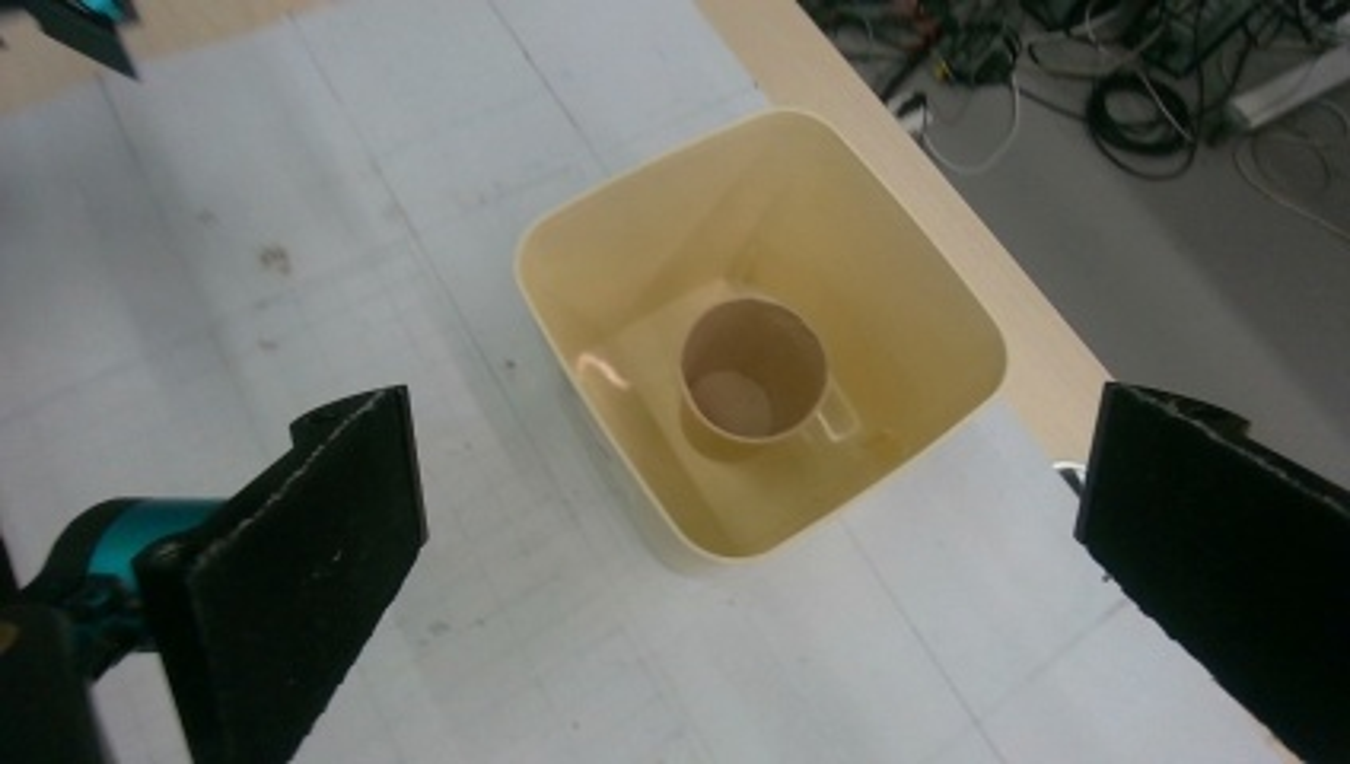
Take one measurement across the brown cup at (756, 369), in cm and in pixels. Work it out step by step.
True span ≈ 7.8 cm
Edge pixels: (682, 369), (826, 369)
Apparent span = 826 - 682 = 144 px
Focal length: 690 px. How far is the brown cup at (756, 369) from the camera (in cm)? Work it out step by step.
Depth = focal length · true span / apparent span = 690 · 7.8 / 144 = 37.4 cm
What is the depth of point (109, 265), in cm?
39.3
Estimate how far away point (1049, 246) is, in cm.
125.2
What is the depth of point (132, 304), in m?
0.386
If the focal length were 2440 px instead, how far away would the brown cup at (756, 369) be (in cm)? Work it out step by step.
Depth = focal length · true span / apparent span = 2440 · 7.8 / 144 = 132.2 cm
